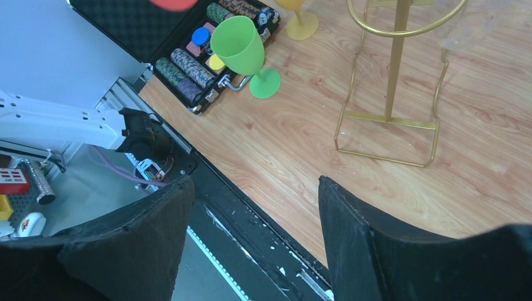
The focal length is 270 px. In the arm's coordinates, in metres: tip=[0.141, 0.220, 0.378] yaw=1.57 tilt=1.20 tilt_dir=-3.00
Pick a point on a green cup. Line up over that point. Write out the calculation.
Green cup: at (248, 48)
Going straight down, the gripper lands at: (330, 216)
Offset right in the image: about -0.093 m
Offset up in the image: about 0.260 m
Image right, in the arm's axes = (cos(yaw), sin(yaw)) = (cos(1.57), sin(1.57)) = (0.001, 1.000)
Image up, in the arm's axes = (-sin(yaw), cos(yaw)) = (-1.000, 0.001)
Move = offset right * image right + offset up * image up = -0.093 * (0.001, 1.000) + 0.260 * (-1.000, 0.001) = (-0.260, -0.093) m
New position = tip + move = (0.141, 0.220) + (-0.260, -0.093) = (-0.119, 0.127) m
Length of the move = sqrt((-0.260)^2 + (-0.093)^2) = 0.276 m
Lined up already (within 0.02 m)? 0.276 >= 0.02, so no
